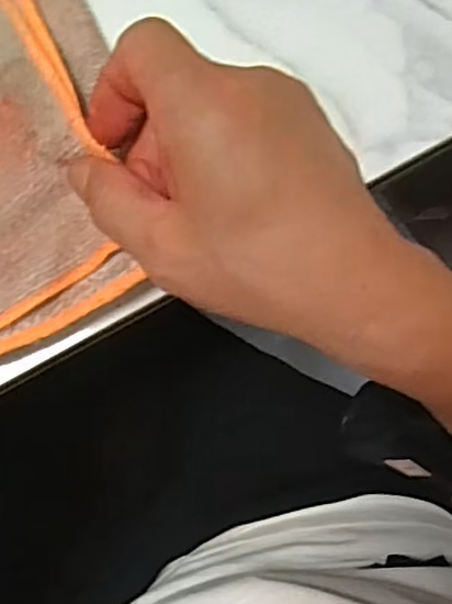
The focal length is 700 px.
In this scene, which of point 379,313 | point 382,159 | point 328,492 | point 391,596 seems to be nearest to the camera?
point 379,313

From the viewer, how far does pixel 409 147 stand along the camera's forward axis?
1.064 ft

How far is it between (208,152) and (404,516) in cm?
33.1

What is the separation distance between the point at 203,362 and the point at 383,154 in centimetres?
20.5

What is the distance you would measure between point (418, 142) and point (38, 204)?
17.3cm

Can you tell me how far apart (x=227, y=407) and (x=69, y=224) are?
0.23m

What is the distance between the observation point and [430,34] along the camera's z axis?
33.0 centimetres

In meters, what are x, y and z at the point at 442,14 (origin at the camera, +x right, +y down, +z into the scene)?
(0.103, -0.136, 0.332)

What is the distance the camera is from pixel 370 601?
358 mm

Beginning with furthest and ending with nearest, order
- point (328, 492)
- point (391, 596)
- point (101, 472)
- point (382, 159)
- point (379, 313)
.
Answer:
point (328, 492), point (101, 472), point (391, 596), point (382, 159), point (379, 313)

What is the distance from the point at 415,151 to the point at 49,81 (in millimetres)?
164

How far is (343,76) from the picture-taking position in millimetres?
326

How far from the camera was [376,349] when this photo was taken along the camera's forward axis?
0.24 meters

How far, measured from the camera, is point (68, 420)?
43.4cm

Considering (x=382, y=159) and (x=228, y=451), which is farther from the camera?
(x=228, y=451)

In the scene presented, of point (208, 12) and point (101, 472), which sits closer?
point (208, 12)

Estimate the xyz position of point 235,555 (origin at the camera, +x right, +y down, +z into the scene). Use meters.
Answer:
(0.006, 0.158, 0.436)

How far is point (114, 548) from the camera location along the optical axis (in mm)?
433

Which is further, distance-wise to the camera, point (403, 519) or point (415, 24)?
point (403, 519)

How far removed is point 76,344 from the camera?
304 millimetres

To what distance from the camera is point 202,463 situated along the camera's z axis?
1.537 ft

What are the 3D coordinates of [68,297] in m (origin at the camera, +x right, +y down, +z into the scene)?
(-0.064, -0.002, 0.288)

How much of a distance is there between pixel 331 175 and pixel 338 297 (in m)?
0.04
